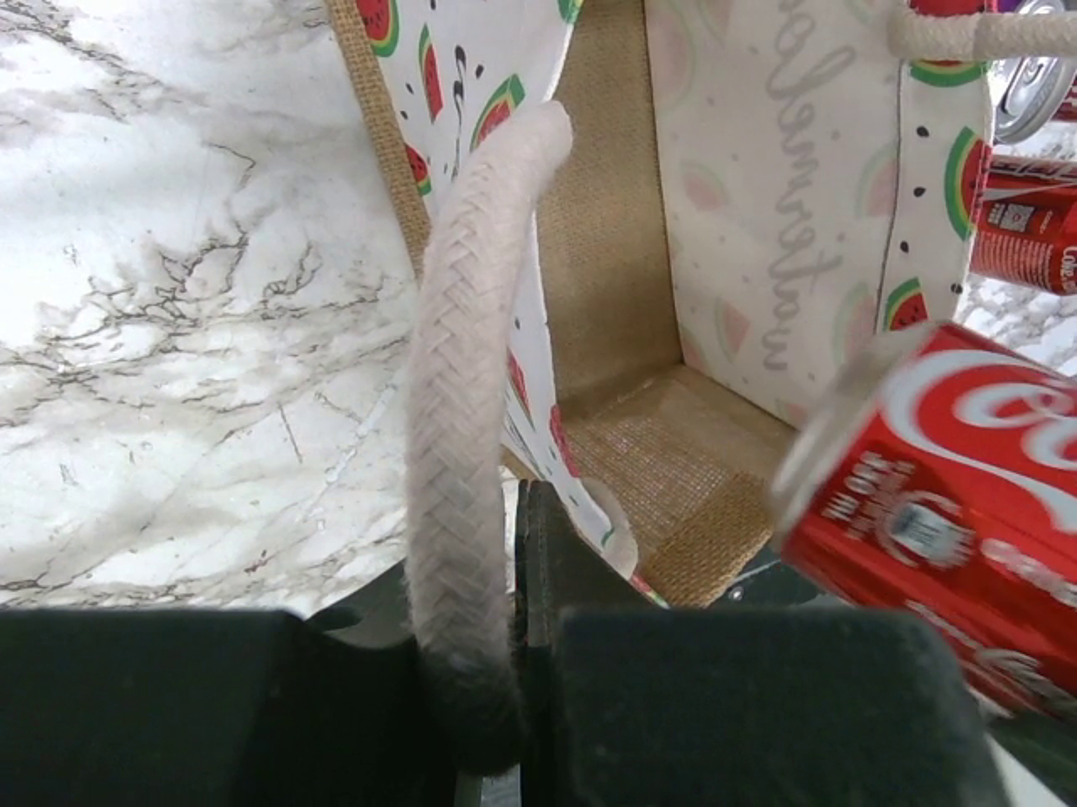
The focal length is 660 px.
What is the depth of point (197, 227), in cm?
23.9
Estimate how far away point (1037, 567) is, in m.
0.108
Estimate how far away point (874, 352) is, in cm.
13.3
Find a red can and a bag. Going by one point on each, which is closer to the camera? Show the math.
Red can: at (1027, 239), depth ≈ 33.4 cm
Bag: at (746, 217), depth ≈ 27.9 cm
Depths: 27.9 < 33.4
Answer: bag
